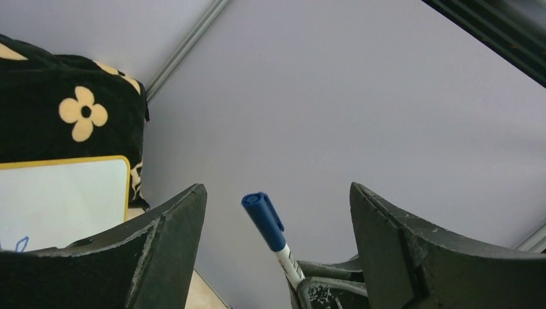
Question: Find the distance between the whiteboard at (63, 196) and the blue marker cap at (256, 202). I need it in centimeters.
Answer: 34.5 centimeters.

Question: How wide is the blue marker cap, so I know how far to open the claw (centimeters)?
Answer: 1.3 centimeters.

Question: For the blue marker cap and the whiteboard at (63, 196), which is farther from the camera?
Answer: The whiteboard.

